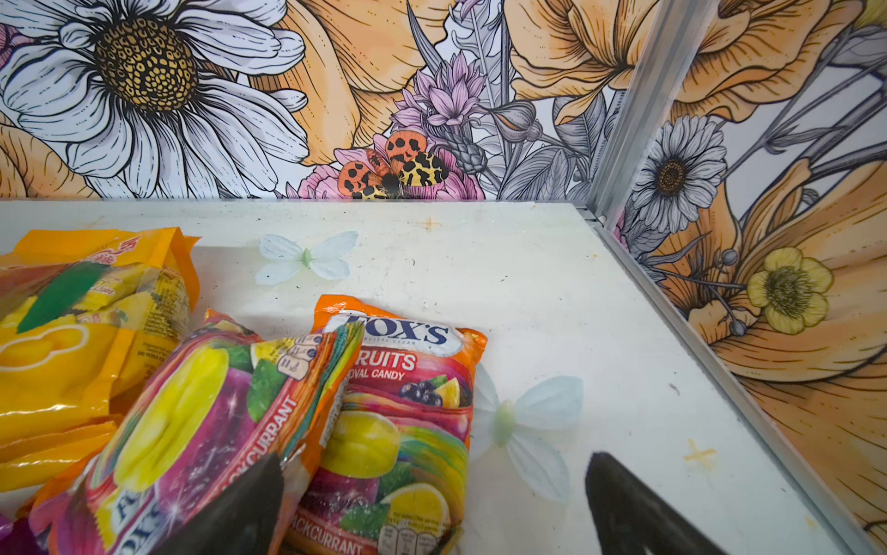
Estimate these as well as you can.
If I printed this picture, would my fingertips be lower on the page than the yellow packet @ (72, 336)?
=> Yes
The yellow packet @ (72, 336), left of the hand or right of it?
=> Left
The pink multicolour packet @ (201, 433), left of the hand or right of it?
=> Left
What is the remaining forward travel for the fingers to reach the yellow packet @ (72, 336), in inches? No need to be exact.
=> Around 3 inches
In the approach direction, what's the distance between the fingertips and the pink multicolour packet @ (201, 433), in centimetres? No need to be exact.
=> Around 2 centimetres
